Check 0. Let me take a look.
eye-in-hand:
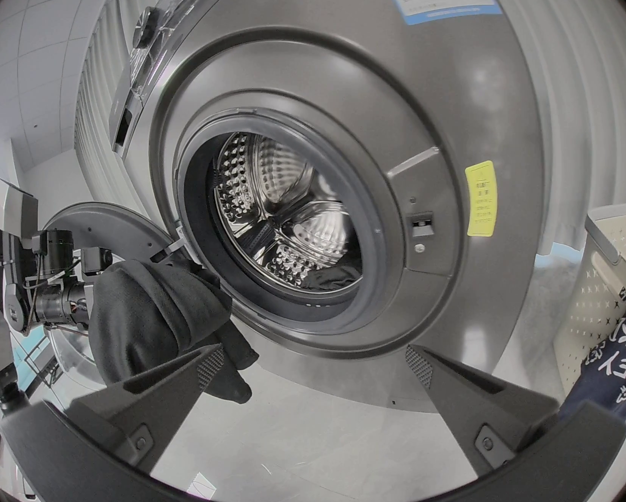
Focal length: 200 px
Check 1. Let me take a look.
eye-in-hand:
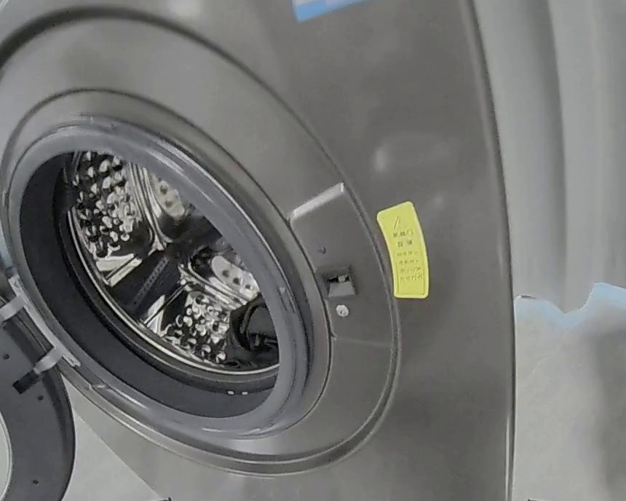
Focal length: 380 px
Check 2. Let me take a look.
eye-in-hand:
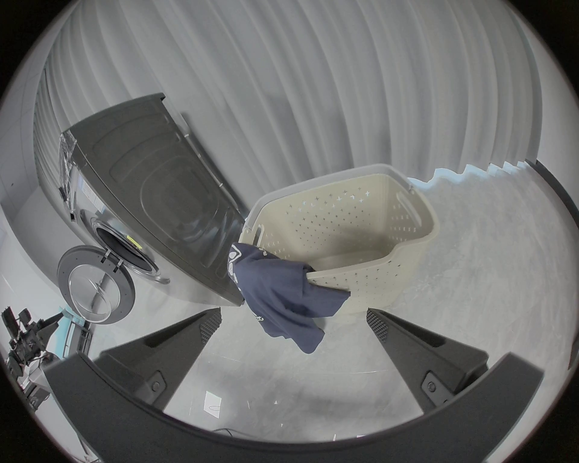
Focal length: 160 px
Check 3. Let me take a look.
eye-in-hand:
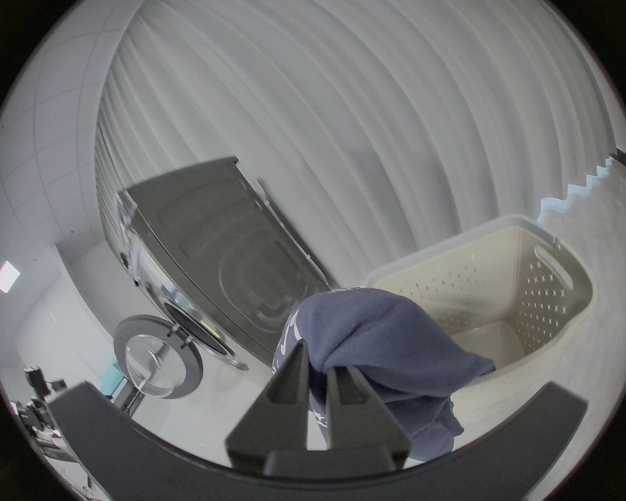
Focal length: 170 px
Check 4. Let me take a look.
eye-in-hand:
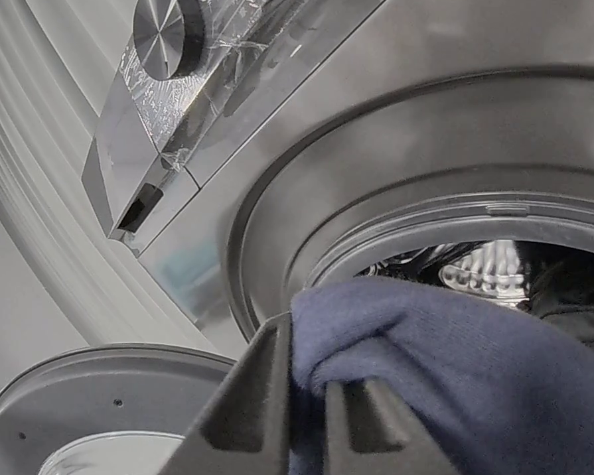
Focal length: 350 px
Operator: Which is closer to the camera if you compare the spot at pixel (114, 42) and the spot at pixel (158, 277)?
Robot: spot at pixel (158, 277)
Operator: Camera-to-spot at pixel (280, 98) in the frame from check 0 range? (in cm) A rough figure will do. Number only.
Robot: 13
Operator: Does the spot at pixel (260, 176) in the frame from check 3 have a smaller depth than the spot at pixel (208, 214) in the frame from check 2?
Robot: No
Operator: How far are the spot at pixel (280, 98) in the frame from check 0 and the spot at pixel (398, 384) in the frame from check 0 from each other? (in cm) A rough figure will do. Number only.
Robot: 42
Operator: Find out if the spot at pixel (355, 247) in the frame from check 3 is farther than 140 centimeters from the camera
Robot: No
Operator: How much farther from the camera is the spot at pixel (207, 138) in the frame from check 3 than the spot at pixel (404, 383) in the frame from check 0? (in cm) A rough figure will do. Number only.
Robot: 37
